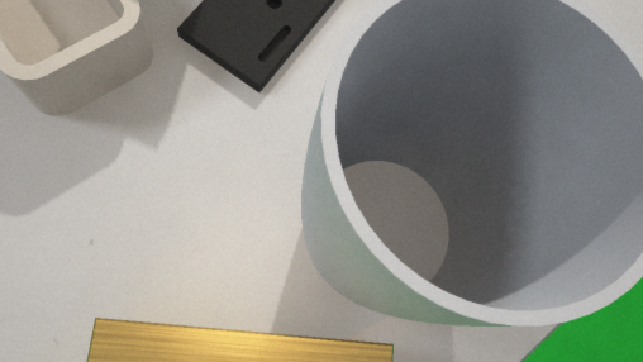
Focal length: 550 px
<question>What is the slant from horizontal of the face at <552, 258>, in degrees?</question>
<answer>87°</answer>
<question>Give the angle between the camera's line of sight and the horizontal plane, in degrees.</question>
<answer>73°</answer>
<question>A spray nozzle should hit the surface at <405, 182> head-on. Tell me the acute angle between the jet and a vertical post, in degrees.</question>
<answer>0°</answer>
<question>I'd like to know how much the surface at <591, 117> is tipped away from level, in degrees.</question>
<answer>89°</answer>
